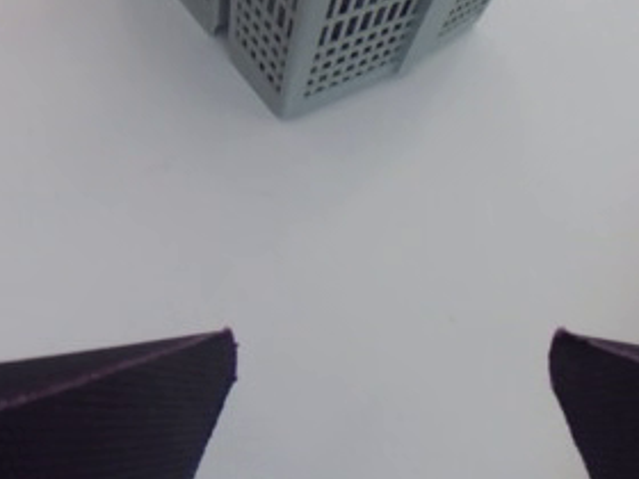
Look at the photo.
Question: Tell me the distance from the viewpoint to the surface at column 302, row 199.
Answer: approximately 21.7 cm

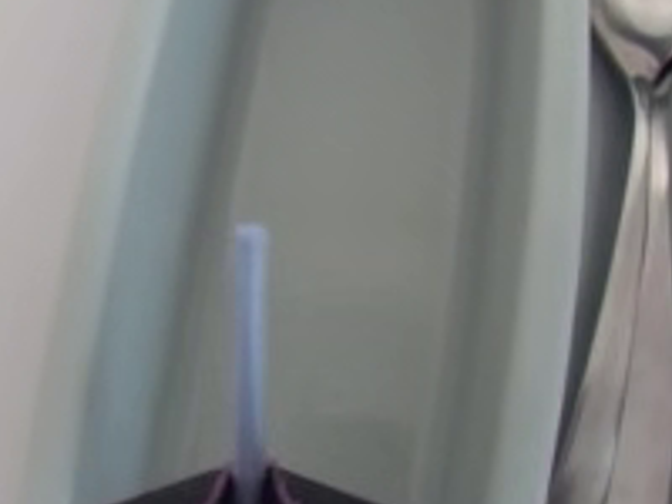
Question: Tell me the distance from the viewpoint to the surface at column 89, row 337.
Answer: approximately 13.2 cm

